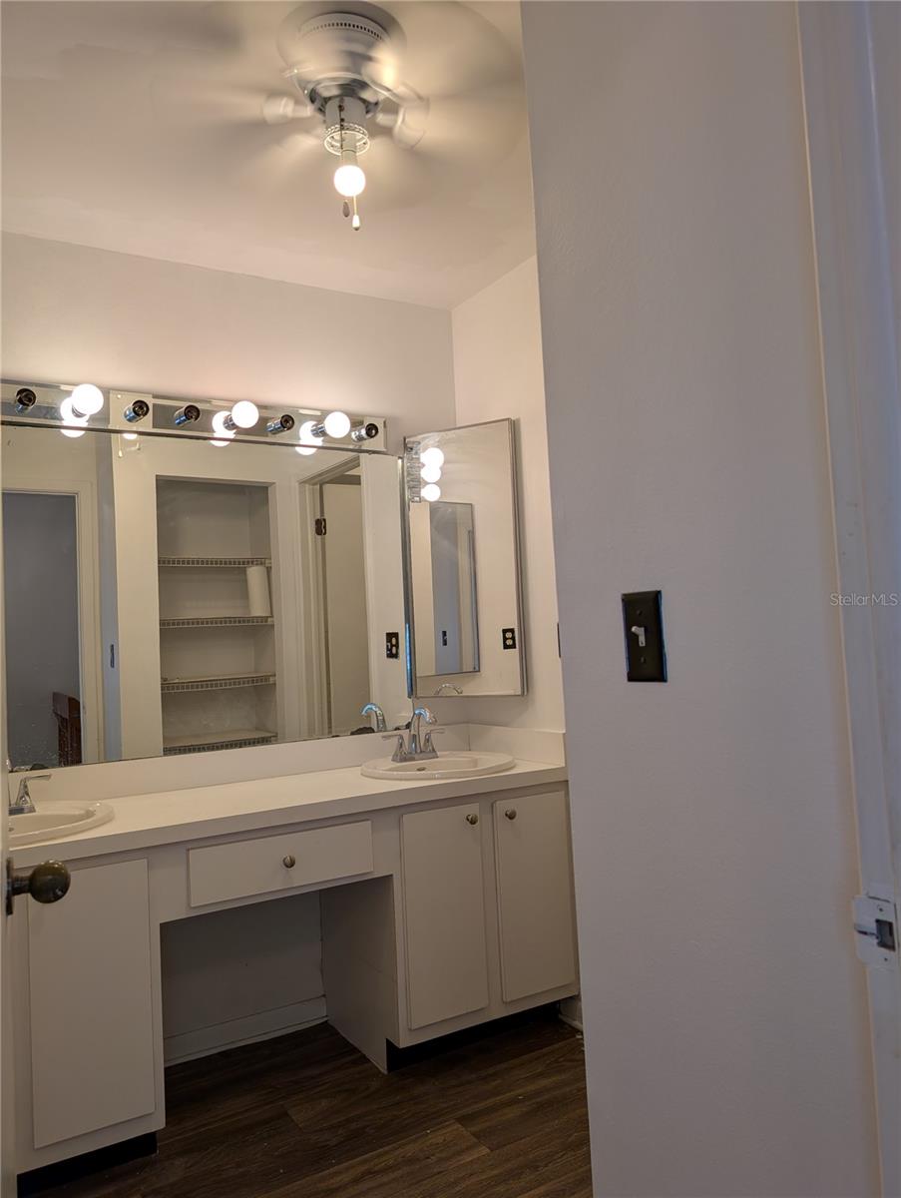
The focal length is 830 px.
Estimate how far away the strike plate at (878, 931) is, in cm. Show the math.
Edges: (873, 895), (878, 966)
Real size ~ 6.0 cm
Apparent size = sqrt((878 - 873)**2 + (966 - 895)**2) = 71 px
Depth = focal length * real size / apparent size = 830 * 6.0 / 71 = 70.1 cm
